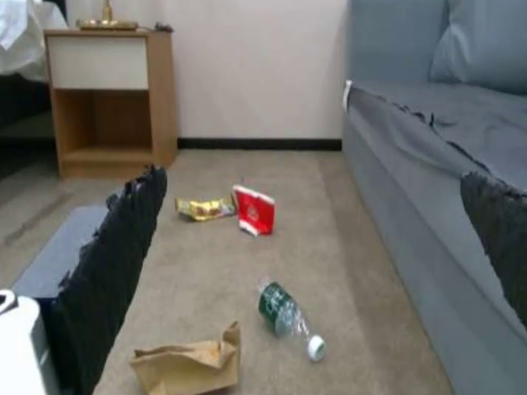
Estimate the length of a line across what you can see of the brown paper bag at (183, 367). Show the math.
Actual size ≈ 16.8 cm
Edges: (139, 380), (239, 352)
Size in pixels = sqrt((239 - 139)^2 + (380 - 352)^2) = 104 px
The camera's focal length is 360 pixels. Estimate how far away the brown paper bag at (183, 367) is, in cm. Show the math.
Depth = focal length * actual size / size in pixels = 360 * 16.8 / 104 = 58.2 cm
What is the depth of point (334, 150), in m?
1.86
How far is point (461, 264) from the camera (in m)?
0.57
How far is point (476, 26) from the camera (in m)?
1.34
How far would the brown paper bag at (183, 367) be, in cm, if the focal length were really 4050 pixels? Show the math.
Depth = focal length * actual size / size in pixels = 4050 * 16.8 / 104 = 654.2 cm
